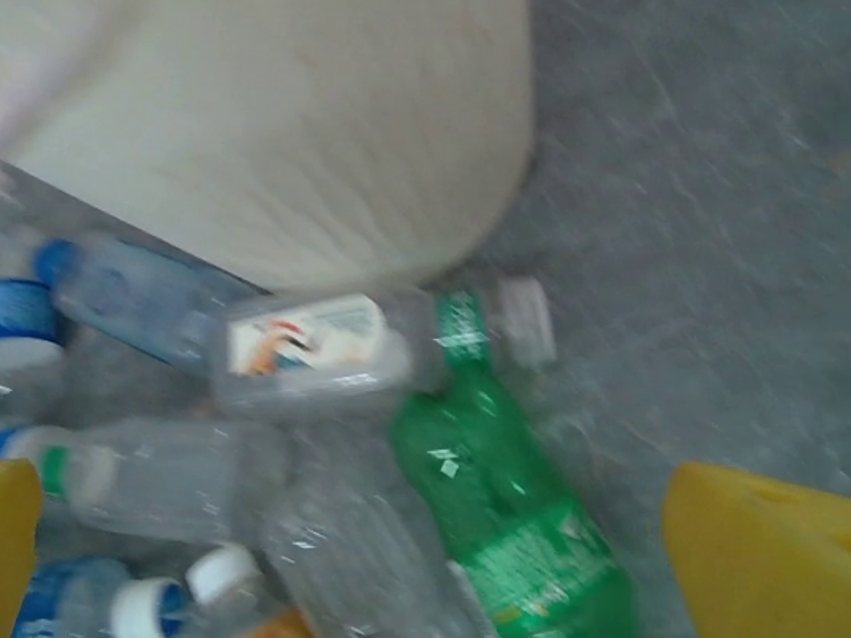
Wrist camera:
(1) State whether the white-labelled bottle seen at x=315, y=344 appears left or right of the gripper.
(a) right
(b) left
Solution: b
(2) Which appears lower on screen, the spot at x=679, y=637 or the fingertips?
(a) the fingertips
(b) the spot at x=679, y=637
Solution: b
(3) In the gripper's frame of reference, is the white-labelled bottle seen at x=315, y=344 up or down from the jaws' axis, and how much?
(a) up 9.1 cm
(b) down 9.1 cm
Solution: b
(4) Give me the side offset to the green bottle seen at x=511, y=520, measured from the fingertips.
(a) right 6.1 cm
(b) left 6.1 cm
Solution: a
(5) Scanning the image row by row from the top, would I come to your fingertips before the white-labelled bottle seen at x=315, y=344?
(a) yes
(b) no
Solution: b
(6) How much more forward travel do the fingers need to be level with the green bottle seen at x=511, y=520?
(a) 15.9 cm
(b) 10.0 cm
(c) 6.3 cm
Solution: b
